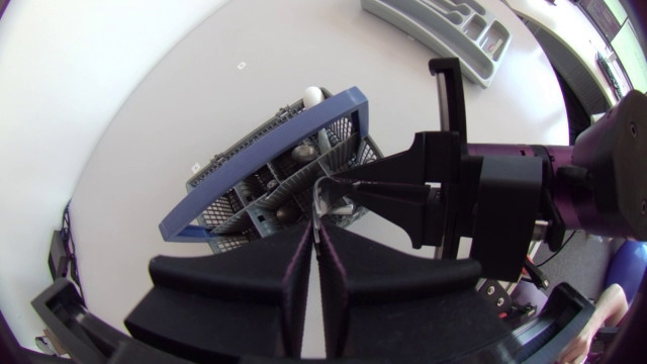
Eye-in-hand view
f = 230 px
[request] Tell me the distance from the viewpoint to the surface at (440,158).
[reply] From where the picture was taken, the surface at (440,158) is about 0.12m away.
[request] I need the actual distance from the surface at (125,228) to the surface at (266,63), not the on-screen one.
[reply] The 3D distance between the surface at (125,228) and the surface at (266,63) comes to 0.50m.
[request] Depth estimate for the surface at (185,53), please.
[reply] The distance between the lens and the surface at (185,53) is 0.49m.
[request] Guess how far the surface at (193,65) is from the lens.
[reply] The z-distance from the camera to the surface at (193,65) is 0.47m.
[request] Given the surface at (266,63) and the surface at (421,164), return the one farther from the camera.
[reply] For the surface at (266,63) versus the surface at (421,164), the deeper object is the surface at (266,63).
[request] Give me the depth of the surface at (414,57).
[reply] Along the camera's viewing axis, the surface at (414,57) is 0.40m out.
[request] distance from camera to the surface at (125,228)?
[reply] Along the camera's viewing axis, the surface at (125,228) is 0.39m out.
